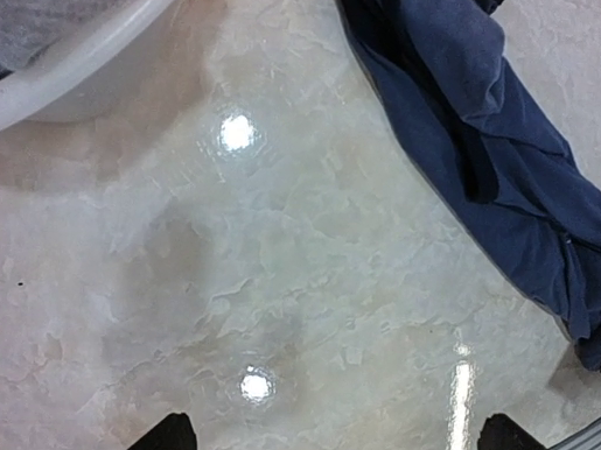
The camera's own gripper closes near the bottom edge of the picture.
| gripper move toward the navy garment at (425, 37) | 2.1 inches right / 4.1 inches up / 7.4 inches forward |
